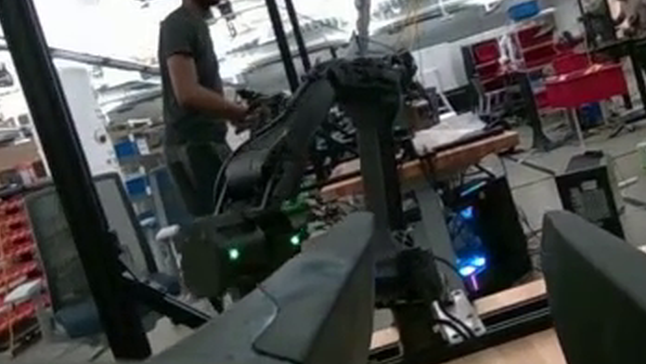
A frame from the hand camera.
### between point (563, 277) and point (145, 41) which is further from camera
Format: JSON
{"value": "point (145, 41)"}

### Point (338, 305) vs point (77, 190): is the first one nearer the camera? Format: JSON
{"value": true}

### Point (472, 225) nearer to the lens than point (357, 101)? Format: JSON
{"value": false}

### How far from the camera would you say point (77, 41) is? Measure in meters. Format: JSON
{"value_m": 5.29}

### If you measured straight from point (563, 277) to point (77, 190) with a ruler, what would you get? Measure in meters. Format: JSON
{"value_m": 0.80}

